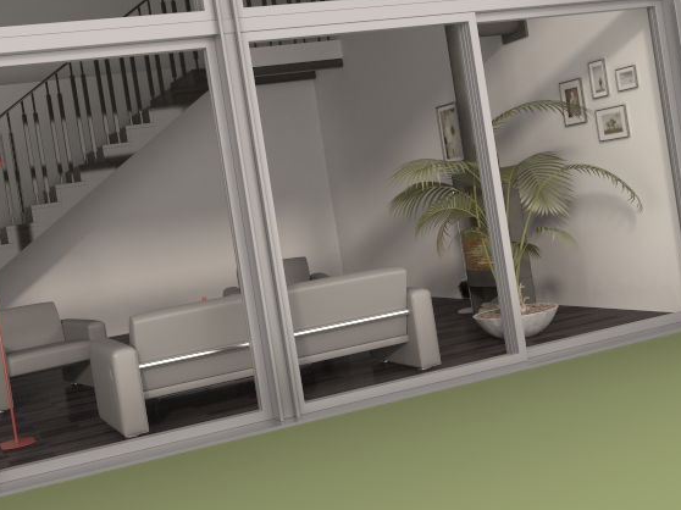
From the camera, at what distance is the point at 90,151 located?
1213 cm

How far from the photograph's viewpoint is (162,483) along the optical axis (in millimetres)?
5189

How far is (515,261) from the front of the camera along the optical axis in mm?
7828

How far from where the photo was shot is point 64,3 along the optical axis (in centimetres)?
1328

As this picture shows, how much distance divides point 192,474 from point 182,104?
714cm

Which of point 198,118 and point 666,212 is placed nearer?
point 666,212

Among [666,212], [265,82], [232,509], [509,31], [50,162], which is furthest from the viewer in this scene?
[265,82]

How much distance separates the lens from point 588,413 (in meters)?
5.26

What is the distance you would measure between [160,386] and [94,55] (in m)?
2.00

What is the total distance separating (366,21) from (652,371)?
2.59 metres

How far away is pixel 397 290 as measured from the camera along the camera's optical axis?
7.01m

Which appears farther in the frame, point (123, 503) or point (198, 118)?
point (198, 118)

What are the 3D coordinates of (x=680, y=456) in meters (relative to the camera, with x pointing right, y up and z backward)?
(1.34, -0.80, -4.31)

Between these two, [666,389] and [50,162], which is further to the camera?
[50,162]

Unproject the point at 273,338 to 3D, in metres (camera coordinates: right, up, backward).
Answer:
(-0.38, -0.47, -6.14)

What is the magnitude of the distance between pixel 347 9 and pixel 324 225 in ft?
23.9

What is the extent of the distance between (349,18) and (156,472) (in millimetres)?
2800

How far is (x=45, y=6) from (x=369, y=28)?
26.2 feet

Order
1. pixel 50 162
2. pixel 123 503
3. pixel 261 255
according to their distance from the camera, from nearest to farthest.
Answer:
pixel 123 503, pixel 261 255, pixel 50 162

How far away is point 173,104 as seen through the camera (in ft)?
38.6

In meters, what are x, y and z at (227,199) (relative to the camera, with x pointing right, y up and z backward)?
(-0.64, 0.32, -6.17)

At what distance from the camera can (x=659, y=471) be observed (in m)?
4.16

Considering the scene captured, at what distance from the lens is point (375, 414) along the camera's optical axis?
19.7ft
